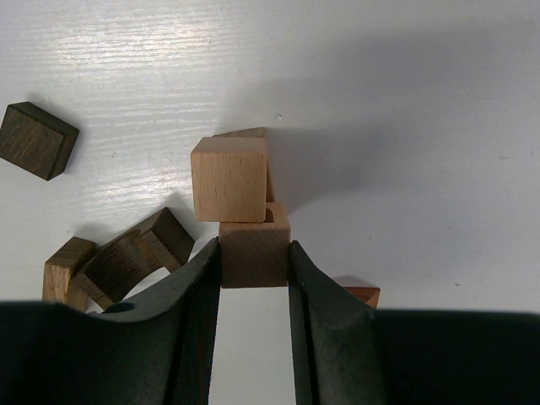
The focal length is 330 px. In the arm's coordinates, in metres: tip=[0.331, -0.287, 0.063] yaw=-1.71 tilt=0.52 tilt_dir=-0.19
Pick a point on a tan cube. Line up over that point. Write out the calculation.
Tan cube: at (253, 252)
Where the gripper would land: (255, 243)
Gap right in the picture ≈ 0.000 m
Gap up in the picture ≈ 0.001 m
Picture right, in the arm's axes = (cos(yaw), sin(yaw)) = (cos(-1.71), sin(-1.71)) = (-0.139, -0.990)
Picture up, in the arm's axes = (-sin(yaw), cos(yaw)) = (0.990, -0.139)
Move = gap right · picture right + gap up · picture up = 0.000 · (-0.139, -0.990) + 0.001 · (0.990, -0.139) = (0.001, 0.000) m
Target = tip + move = (0.331, -0.287) + (0.001, 0.000) = (0.332, -0.287) m
Distance to move = √(0.001² + 0.000²) = 0.001 m
Already lined up (within 0.02 m)? 0.001 < 0.02, so yes
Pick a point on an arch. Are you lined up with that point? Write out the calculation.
Arch: at (126, 257)
Where the gripper would land: (255, 243)
Gap right in the picture ≈ -0.077 m
Gap up in the picture ≈ -0.031 m
Picture right, in the arm's axes = (cos(yaw), sin(yaw)) = (cos(-1.71), sin(-1.71)) = (-0.139, -0.990)
Picture up, in the arm's axes = (-sin(yaw), cos(yaw)) = (0.990, -0.139)
Move = gap right · picture right + gap up · picture up = -0.077 · (-0.139, -0.990) + (-0.031) · (0.990, -0.139) = (-0.020, 0.081) m
Target = tip + move = (0.331, -0.287) + (-0.020, 0.081) = (0.311, -0.206) m
Distance to move = √((-0.020)² + 0.081²) = 0.083 m
Lined up (within 0.02 m)? 0.083 ≥ 0.02, so no
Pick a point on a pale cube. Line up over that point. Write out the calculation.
Pale cube: at (229, 179)
Where the gripper would land: (255, 243)
Gap right in the picture ≈ -0.010 m
Gap up in the picture ≈ 0.032 m
Picture right, in the arm's axes = (cos(yaw), sin(yaw)) = (cos(-1.71), sin(-1.71)) = (-0.139, -0.990)
Picture up, in the arm's axes = (-sin(yaw), cos(yaw)) = (0.990, -0.139)
Move = gap right · picture right + gap up · picture up = -0.010 · (-0.139, -0.990) + 0.032 · (0.990, -0.139) = (0.033, 0.005) m
Target = tip + move = (0.331, -0.287) + (0.033, 0.005) = (0.364, -0.282) m
Distance to move = √(0.033² + 0.005²) = 0.033 m
Already lined up (within 0.02 m)? 0.033 ≥ 0.02, so no
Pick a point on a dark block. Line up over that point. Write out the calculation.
Dark block: at (38, 138)
Where the gripper would land: (255, 243)
Gap right in the picture ≈ -0.112 m
Gap up in the picture ≈ 0.040 m
Picture right, in the arm's axes = (cos(yaw), sin(yaw)) = (cos(-1.71), sin(-1.71)) = (-0.139, -0.990)
Picture up, in the arm's axes = (-sin(yaw), cos(yaw)) = (0.990, -0.139)
Move = gap right · picture right + gap up · picture up = -0.112 · (-0.139, -0.990) + 0.040 · (0.990, -0.139) = (0.055, 0.105) m
Target = tip + move = (0.331, -0.287) + (0.055, 0.105) = (0.386, -0.182) m
Distance to move = √(0.055² + 0.105²) = 0.119 m
Already lined up (within 0.02 m)? 0.119 ≥ 0.02, so no
